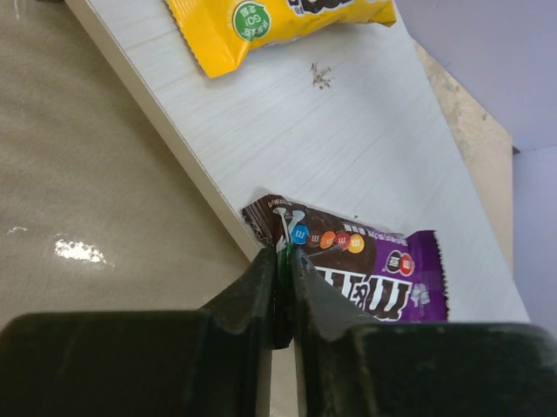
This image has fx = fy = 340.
Prompt: Tell me the distance from the viewpoint to the point at (23, 58). In millimeters, please.
Response: ~156 mm

Prompt: How much greater is the camera distance to the point at (513, 203) than to the point at (244, 321) in millimeters?
Response: ~438 mm

Prompt: How far does the point at (352, 267) lie from the point of view of this shot in millimeters?
Response: ~163 mm

Prompt: Camera distance of the point at (513, 45) in millimeters?
Response: ~371 mm

Prompt: Distance between the point at (318, 261) and the point at (23, 58) please
In millimeters, please.
Response: ~164 mm

Prompt: How far is the point at (318, 261) from me, looking through this camera in millimeters?
Response: ~152 mm

Prompt: Less than 80 mm between the lens and the point at (72, 137)?
Response: no

